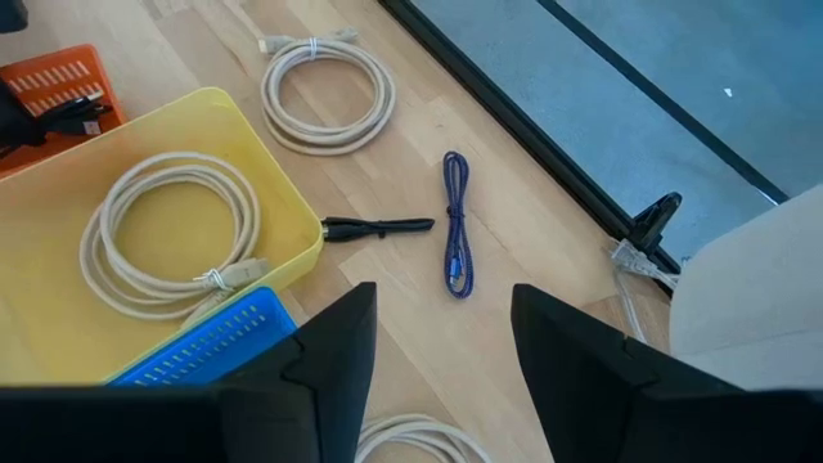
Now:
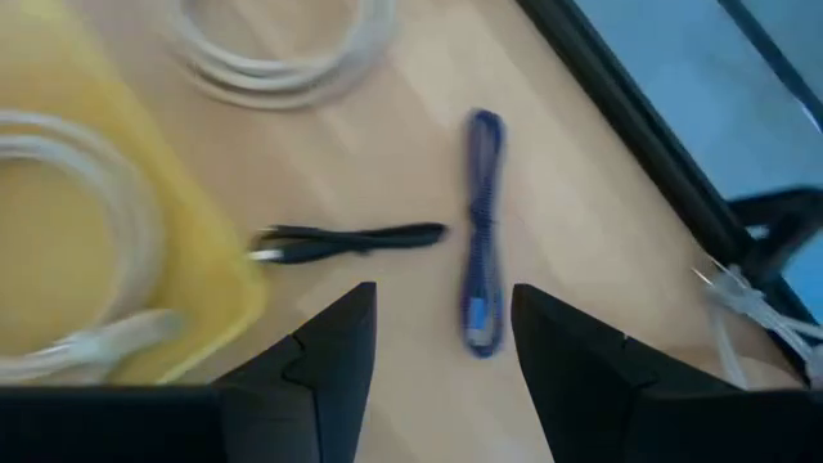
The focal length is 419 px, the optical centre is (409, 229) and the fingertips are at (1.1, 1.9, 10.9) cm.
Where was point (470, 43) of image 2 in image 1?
[444, 118]
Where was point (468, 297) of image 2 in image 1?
[449, 260]
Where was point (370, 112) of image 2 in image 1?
[384, 156]
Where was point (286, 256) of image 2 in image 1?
[335, 235]
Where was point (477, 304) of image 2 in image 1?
[454, 264]
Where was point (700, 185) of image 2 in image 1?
[600, 196]
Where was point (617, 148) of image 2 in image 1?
[544, 177]
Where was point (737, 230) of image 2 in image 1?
[627, 220]
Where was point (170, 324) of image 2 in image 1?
[264, 266]
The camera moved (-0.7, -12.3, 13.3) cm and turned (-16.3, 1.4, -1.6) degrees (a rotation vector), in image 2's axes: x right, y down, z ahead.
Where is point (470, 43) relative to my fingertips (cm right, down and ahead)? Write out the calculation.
Same point in image 1: (444, 118)
Lens distortion: small
Without the rotation = (444, 118) rotated by (16.3, -1.4, 1.6) degrees = (443, -23)
Shift in y = -23 − 43 = -66 px
Pixels from centre = -23 − 229 = -252 px
Depth = (focal length × move down − pixels from centre × move ahead) / shift = (419 × (-12.3) − (-252) × 13.3) / (-66) = (-5153.7 − (-3351.6)) / (-66) = -1802.1 / (-66) = 27.3 cm
Right of the camera = (x − centre x) × depth / focal length = (470 − 409) × 27.3 / 419 = 4.0 cm
Down from the camera = (y − centre y) × depth / focal length = (43 − 229) × 27.3 / 419 = -12.1 cm
Offset = (right, down, depth) − fingertips = (4.0, -12.1, 27.3) − (1.1, 1.9, 10.9) = (2.9, -14.0, 16.4) cm
Would closing now pinch that exact spot? no
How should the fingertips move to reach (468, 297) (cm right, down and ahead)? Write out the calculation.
Same point in image 1: (449, 260)
Lens distortion: small
Without the rotation = (449, 260) rotated by (16.3, -1.4, 1.6) degrees = (440, 140)
Shift in y = 140 − 297 = -157 px
Pixels from centre = 140 − 229 = -89 px
Depth = (focal length × move down − pixels from centre × move ahead) / shift = (419 × (-12.3) − (-89) × 13.3) / (-157) = (-5153.7 − (-1183.7)) / (-157) = -3970 / (-157) = 25.3 cm
Right of the camera = (x − centre x) × depth / focal length = (468 − 409) × 25.3 / 419 = 3.6 cm
Down from the camera = (y − centre y) × depth / focal length = (297 − 229) × 25.3 / 419 = 4.1 cm
Offset = (right, down, depth) − fingertips = (3.6, 4.1, 25.3) − (1.1, 1.9, 10.9) = (2.5, 2.2, 14.4) cm
Would closing now pinch that exact spot? no
